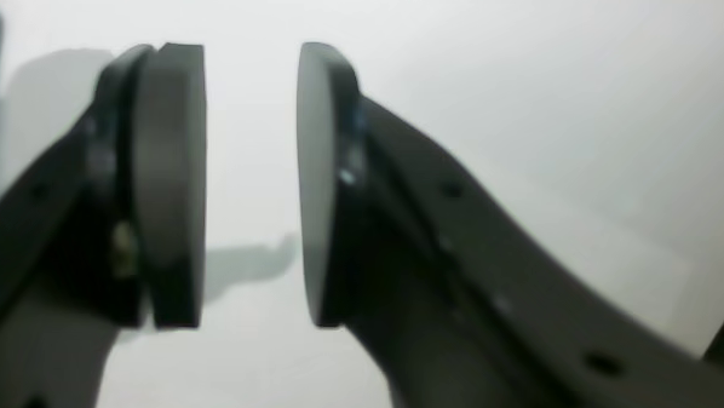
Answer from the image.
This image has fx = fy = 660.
Which of these is closer to the viewer: the spot at (350, 233) or the spot at (719, 180)?
Options: the spot at (350, 233) | the spot at (719, 180)
=> the spot at (350, 233)
I'd like the distance from the camera to the spot at (584, 358).
Options: 4.4 inches | 2.4 inches
=> 2.4 inches
How far away from the viewer does the spot at (609, 27) sit?
Options: 4.4 inches | 13.4 inches | 6.4 inches | 9.2 inches
=> 9.2 inches
Tell me how far into the scene the spot at (371, 265) sits, measured from the camera.
Options: 3.5 inches | 6.0 inches
=> 3.5 inches
